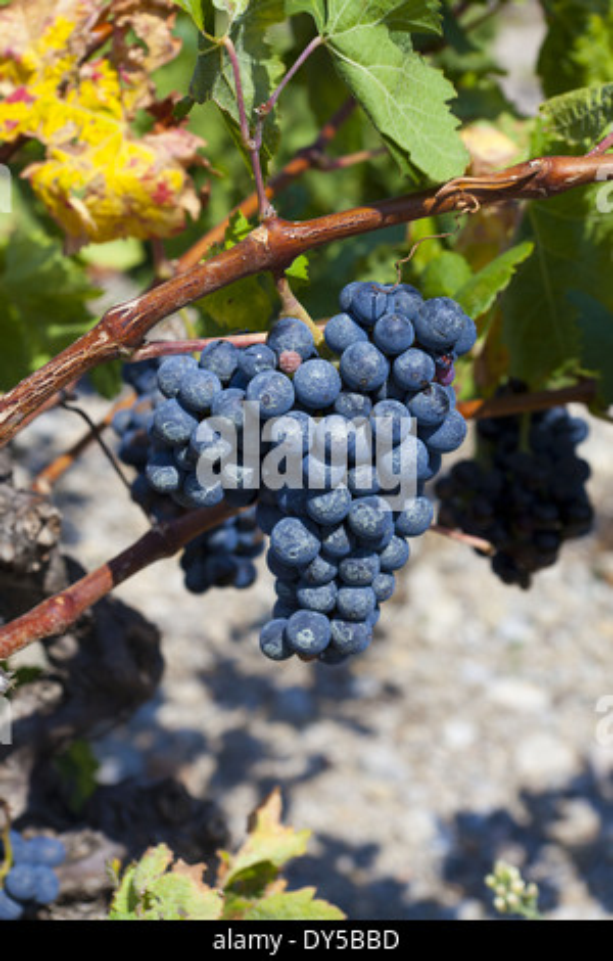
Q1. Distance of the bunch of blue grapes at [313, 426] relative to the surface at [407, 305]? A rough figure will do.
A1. about 49 mm

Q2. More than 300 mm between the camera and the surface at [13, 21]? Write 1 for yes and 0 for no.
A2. 1

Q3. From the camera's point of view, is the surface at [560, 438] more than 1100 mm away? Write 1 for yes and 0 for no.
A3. 0

